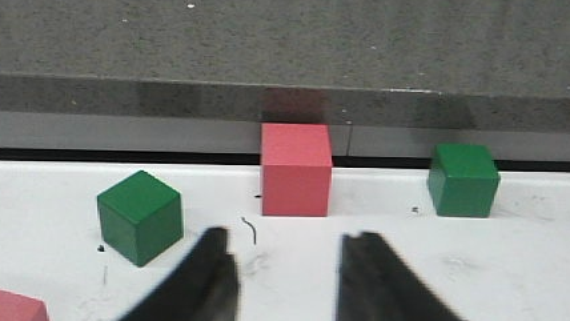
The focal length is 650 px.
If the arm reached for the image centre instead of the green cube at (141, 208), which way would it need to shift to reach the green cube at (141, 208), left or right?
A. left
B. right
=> A
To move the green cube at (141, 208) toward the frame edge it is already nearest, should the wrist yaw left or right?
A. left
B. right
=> B
